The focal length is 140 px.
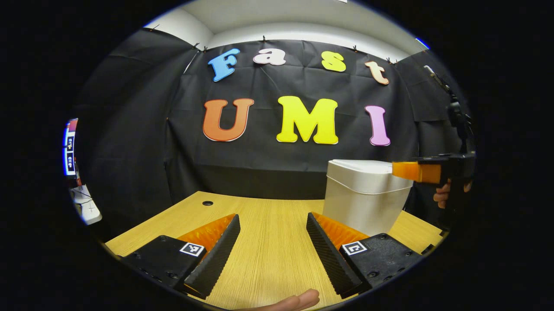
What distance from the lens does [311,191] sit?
69.8 centimetres

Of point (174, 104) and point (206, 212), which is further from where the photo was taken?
point (174, 104)

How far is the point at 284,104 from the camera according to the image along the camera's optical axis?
706 millimetres

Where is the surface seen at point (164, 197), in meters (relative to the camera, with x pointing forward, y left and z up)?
(0.624, 0.679, -0.273)

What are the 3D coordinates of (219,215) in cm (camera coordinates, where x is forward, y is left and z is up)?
(46.7, 21.2, -25.0)

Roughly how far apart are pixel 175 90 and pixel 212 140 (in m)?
0.544

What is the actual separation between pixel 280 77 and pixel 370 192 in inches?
32.35

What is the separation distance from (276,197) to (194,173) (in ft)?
1.559

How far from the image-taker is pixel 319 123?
71.3 centimetres

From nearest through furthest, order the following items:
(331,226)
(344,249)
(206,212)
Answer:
(344,249) → (331,226) → (206,212)

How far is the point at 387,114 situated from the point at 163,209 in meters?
1.580

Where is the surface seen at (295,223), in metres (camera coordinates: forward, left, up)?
(0.449, -0.077, -0.270)

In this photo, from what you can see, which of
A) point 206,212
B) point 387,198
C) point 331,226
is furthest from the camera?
point 206,212

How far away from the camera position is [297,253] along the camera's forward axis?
0.290m

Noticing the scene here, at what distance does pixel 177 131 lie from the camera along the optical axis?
66.1 centimetres

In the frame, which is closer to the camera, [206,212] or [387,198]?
[387,198]

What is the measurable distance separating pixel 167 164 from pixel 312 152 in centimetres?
85.3

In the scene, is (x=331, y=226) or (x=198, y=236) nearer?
(x=198, y=236)

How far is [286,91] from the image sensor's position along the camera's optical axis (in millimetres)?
711

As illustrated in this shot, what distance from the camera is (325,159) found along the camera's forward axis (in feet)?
2.364

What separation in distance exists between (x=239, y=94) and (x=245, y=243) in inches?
31.58

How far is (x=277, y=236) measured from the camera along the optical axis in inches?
14.69

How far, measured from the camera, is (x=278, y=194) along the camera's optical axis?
696mm
